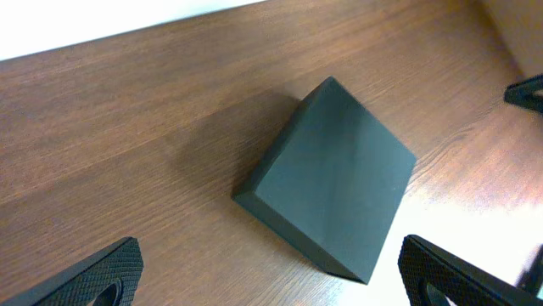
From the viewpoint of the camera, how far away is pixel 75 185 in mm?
301

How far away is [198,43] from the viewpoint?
40.4 centimetres

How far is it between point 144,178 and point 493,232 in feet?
2.23

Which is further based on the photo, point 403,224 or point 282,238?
point 403,224

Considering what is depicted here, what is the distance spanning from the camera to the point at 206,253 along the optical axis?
0.34 meters

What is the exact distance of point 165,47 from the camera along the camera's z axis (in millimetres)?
382

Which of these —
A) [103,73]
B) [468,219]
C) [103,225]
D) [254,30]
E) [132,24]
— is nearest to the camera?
[103,225]

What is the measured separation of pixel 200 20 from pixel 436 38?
22.66 inches

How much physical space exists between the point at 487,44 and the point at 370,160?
2.278 ft

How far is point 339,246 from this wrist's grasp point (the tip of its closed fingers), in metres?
0.25

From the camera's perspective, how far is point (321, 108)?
1.175ft

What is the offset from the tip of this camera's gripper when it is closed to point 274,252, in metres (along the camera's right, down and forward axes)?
(0.004, 0.101, 0.278)

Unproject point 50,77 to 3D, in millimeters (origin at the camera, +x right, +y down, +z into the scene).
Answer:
(-258, -88, 317)

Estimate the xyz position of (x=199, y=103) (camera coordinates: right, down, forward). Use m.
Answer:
(-0.100, -0.070, 0.383)

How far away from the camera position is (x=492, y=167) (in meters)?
0.63

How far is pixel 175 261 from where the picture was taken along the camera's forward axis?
322 mm

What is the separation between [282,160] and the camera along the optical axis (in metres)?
0.32

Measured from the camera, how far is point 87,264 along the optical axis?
0.07m

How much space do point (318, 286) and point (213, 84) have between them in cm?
32.3

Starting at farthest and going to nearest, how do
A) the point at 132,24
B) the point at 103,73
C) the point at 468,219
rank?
the point at 468,219, the point at 132,24, the point at 103,73

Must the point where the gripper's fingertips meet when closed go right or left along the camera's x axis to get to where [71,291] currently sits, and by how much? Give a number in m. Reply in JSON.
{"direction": "left", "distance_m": 0.046}

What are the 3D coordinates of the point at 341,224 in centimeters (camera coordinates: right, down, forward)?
(8.2, 8.5, 32.7)

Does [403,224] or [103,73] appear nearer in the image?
[103,73]

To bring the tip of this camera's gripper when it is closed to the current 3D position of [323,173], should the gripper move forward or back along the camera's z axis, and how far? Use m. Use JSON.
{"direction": "forward", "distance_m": 0.240}

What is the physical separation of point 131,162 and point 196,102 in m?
0.12

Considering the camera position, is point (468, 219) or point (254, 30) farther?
point (468, 219)

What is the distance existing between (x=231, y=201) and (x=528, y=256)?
26.81 inches
